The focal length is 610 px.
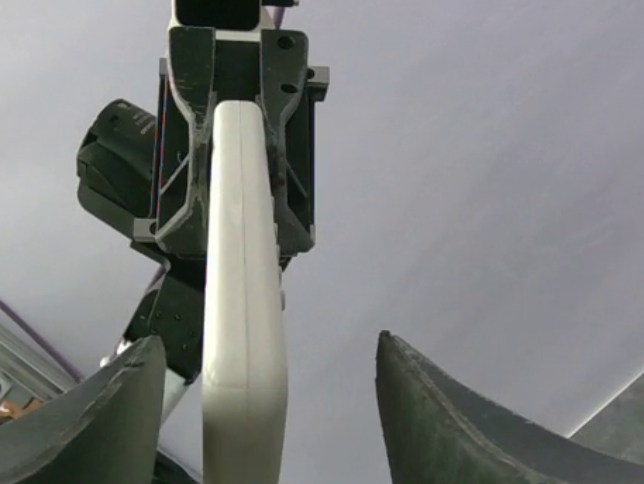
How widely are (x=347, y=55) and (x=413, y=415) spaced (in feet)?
2.112

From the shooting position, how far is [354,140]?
2.373ft

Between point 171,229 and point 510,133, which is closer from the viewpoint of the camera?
point 171,229

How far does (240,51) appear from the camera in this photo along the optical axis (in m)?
0.282

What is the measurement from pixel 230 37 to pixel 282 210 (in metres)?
0.127

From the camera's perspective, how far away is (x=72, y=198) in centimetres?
75.6

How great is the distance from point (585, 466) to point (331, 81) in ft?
2.210

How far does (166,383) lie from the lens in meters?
0.392

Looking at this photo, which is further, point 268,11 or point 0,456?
point 268,11

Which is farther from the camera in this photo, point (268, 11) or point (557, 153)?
point (557, 153)

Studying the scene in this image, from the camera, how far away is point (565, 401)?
0.786 meters

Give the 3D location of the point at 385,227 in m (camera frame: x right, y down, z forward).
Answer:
(0.075, -0.016, 0.746)

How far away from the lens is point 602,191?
0.722 meters

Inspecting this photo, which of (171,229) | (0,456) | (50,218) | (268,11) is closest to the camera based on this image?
(0,456)

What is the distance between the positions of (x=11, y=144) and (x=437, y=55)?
1.725ft

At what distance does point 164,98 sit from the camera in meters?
0.276

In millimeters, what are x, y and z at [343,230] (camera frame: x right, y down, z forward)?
(24, -13, 750)

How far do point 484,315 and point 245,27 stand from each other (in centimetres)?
55.3

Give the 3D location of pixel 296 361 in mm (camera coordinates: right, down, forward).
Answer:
(-34, 158, 795)

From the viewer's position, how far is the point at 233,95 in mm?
274

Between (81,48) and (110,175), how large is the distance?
1.443 feet

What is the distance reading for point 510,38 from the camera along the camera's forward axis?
0.688m

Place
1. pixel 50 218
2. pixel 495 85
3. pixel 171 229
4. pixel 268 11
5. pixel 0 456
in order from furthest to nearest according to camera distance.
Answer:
1. pixel 50 218
2. pixel 495 85
3. pixel 268 11
4. pixel 171 229
5. pixel 0 456
